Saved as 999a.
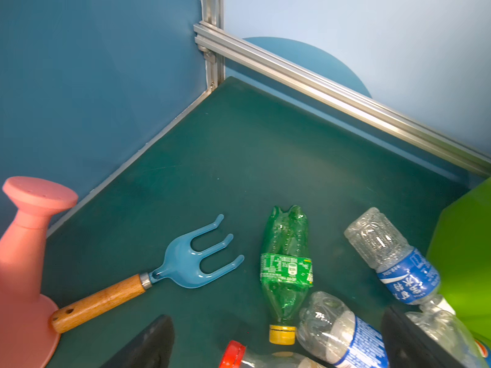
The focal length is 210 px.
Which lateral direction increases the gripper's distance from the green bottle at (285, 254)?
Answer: left
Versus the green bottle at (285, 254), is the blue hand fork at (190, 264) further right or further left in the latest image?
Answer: left
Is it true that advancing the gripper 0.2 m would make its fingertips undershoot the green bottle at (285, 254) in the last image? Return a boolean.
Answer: false
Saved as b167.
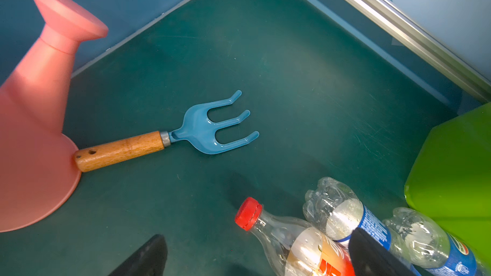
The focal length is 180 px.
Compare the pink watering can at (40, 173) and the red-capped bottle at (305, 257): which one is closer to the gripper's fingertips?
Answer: the red-capped bottle
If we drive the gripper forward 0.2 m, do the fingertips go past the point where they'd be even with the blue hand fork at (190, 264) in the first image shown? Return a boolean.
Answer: true
